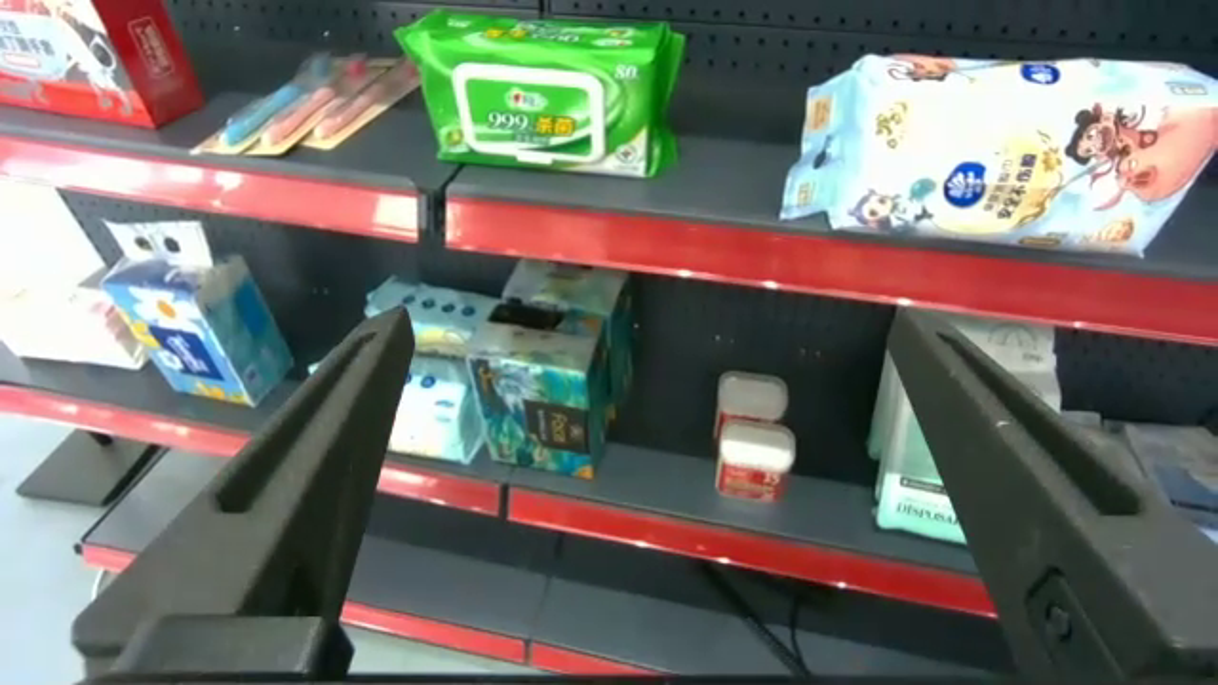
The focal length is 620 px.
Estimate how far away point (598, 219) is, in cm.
45.9
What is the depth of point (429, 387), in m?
0.711
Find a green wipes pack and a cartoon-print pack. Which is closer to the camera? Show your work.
Green wipes pack: pixel (541, 92), depth ≈ 44.8 cm
Cartoon-print pack: pixel (990, 155), depth ≈ 38.1 cm
Compare the depths: 38.1 < 44.8
Answer: cartoon-print pack
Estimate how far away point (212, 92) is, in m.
0.613
